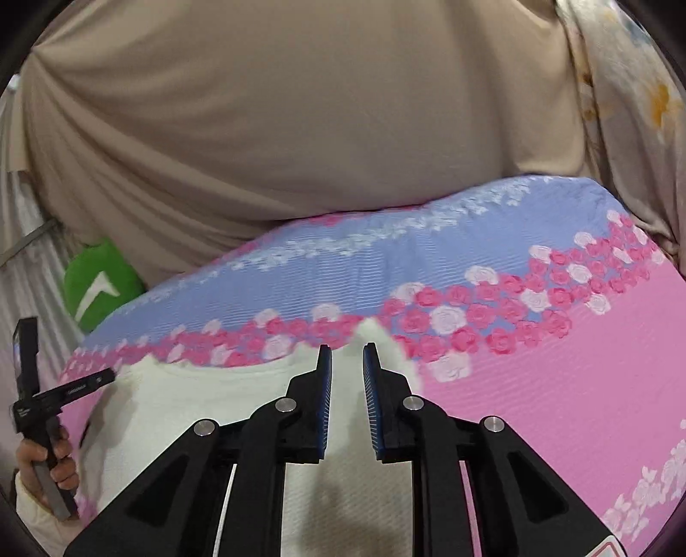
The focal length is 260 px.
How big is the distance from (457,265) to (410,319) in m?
0.098

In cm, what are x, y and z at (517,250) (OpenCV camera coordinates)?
(22.6, -4.7, 29.0)

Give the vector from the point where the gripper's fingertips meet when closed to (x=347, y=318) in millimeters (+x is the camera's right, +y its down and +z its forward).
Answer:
(2, 1, 171)

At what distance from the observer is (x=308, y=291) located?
360mm

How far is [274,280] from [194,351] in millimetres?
164

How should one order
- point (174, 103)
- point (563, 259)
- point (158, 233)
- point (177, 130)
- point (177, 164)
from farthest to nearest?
1. point (158, 233)
2. point (177, 164)
3. point (177, 130)
4. point (174, 103)
5. point (563, 259)

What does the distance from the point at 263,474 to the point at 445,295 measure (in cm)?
26.4

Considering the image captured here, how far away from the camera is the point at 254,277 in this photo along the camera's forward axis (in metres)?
0.414

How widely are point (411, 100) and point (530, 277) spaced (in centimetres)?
32.4

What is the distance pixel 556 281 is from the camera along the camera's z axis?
0.777ft

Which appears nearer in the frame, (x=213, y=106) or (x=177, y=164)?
(x=213, y=106)

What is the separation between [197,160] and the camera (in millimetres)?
401

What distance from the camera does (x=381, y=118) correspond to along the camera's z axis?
1.206 ft

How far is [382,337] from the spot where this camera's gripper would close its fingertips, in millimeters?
134

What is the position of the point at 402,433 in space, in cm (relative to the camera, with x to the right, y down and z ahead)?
(1.8, 4.5, 7.0)

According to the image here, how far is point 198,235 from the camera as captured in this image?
1.848 feet

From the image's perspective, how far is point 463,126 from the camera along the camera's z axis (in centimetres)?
36.6

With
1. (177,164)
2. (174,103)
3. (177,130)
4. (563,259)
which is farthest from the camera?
(177,164)

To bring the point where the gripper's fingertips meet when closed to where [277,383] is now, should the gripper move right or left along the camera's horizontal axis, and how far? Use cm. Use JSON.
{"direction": "left", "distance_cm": 6.8}

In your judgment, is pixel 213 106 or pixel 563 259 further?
pixel 213 106

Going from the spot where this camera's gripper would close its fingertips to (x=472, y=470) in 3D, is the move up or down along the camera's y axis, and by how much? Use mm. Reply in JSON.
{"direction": "down", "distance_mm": 20}

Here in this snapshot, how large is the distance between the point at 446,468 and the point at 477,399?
6.31 inches

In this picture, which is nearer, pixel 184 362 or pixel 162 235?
pixel 184 362

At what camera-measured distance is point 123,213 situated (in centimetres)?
48.4

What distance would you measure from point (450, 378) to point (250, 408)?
7.32 inches

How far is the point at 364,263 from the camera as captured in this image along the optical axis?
14.40 inches

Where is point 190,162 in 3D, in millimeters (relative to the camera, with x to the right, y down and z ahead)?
(-293, -237, 404)
